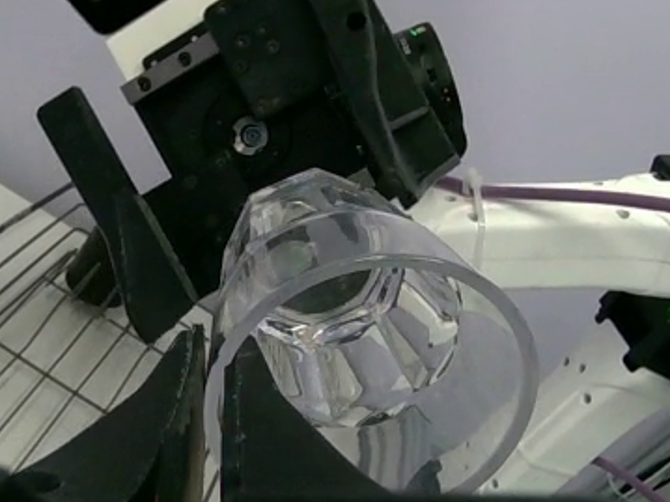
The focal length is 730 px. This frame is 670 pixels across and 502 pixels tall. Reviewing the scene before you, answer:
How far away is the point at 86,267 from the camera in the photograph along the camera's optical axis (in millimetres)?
699

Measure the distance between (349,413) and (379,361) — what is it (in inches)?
0.62

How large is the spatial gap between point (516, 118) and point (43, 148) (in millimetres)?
532

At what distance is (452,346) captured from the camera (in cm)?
18.6

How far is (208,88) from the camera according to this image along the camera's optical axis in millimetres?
302

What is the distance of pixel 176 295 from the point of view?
0.257m

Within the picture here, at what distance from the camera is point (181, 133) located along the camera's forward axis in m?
0.303

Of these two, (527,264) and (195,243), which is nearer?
(195,243)

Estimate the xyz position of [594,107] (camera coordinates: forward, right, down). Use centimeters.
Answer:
(75.3, 25.3, -14.1)

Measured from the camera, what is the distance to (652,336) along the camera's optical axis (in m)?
0.488

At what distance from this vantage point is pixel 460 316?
18.2 centimetres

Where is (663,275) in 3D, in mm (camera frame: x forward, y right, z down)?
(451, 190, 14)

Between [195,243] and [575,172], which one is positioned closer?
[195,243]

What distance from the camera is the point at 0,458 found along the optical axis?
55.0 centimetres

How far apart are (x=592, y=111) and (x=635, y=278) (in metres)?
0.349

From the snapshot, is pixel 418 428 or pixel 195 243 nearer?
pixel 418 428

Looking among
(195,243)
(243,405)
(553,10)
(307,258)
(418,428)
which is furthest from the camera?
(553,10)

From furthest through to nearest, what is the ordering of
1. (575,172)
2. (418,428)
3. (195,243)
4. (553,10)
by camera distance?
1. (575,172)
2. (553,10)
3. (195,243)
4. (418,428)

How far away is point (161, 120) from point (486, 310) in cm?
18.3

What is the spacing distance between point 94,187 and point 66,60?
58.3 cm

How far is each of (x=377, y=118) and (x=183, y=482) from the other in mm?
172

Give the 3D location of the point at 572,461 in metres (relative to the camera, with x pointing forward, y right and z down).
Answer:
(0.543, 0.168, 0.151)

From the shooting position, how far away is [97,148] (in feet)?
0.908
